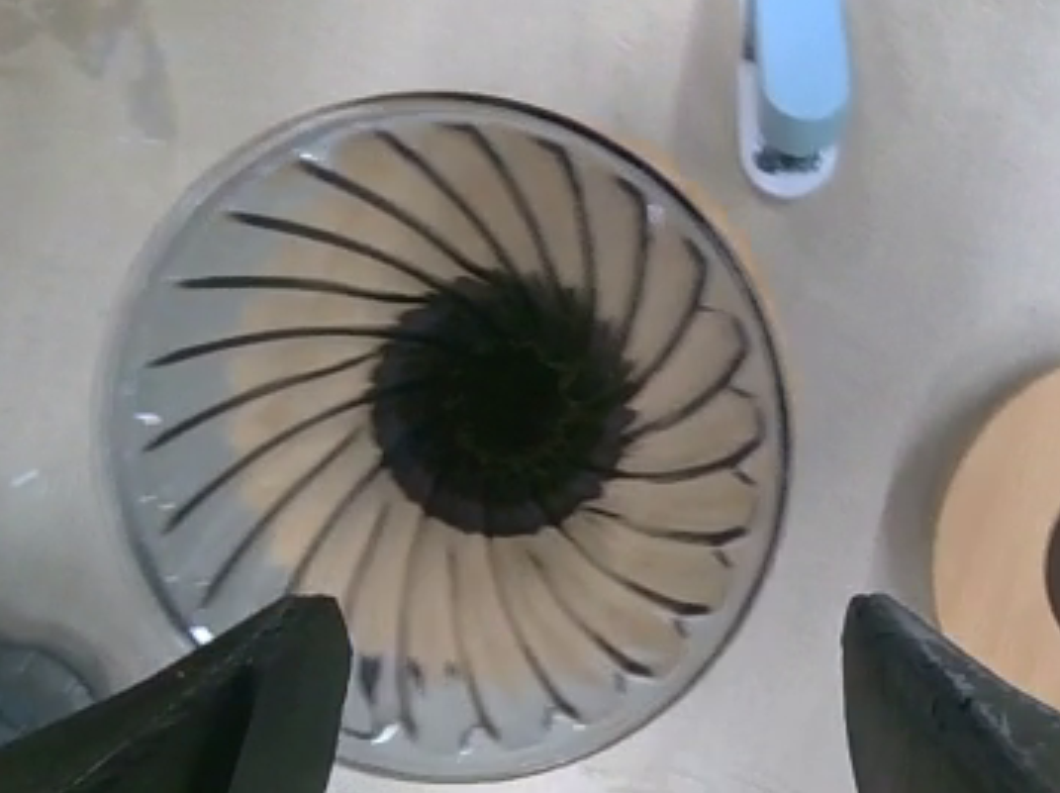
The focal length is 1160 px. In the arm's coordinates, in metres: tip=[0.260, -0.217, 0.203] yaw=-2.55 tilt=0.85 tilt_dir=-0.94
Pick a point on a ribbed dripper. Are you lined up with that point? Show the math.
Ribbed dripper: pixel (449, 429)
Spot straight below the gripper: (614, 570)
Error right in the picture ≈ -0.037 m
Error up in the picture ≈ 0.026 m
Picture right, in the arm's axes = (cos(yaw), sin(yaw)) = (cos(-2.55), sin(-2.55)) = (-0.830, -0.558)
Picture up, in the arm's axes = (-sin(yaw), cos(yaw)) = (0.558, -0.830)
Move = error right × picture right + error up × picture up = -0.037 × (-0.830, -0.558) + 0.026 × (0.558, -0.830) = (0.045, -0.001) m
Goal = tip + move = (0.260, -0.217) + (0.045, -0.001) = (0.305, -0.218) m
Length of the move = √(0.045² + (-0.001)²) = 0.045 m
Lined up (within 0.02 m)? 0.045 ≥ 0.02, so no
